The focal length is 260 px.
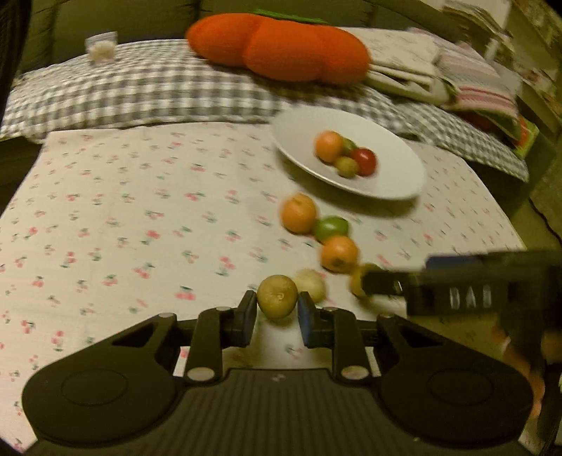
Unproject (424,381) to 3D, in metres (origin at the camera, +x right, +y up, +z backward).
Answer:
(0.037, -0.037, -0.051)

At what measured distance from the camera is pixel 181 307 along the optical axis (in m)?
0.184

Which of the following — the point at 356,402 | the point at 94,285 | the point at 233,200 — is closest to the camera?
the point at 356,402

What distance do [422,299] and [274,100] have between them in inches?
13.86

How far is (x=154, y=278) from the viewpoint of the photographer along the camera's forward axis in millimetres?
194

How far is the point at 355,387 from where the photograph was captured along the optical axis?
56 millimetres

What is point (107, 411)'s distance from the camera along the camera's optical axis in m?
0.039

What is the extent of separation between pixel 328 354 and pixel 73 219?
273 millimetres

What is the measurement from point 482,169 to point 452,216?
39.0 centimetres

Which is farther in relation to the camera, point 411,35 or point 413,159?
point 411,35

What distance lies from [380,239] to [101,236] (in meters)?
0.279

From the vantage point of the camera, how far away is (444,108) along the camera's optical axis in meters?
0.530

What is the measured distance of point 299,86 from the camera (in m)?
0.392

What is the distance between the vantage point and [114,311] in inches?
6.62

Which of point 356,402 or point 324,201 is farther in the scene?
point 324,201

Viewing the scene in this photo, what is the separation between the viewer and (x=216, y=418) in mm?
45

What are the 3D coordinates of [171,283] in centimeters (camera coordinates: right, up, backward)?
(-8.5, -3.8, -19.5)

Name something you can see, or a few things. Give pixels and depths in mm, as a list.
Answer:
- olive-brown fruit (276,296): 141 mm
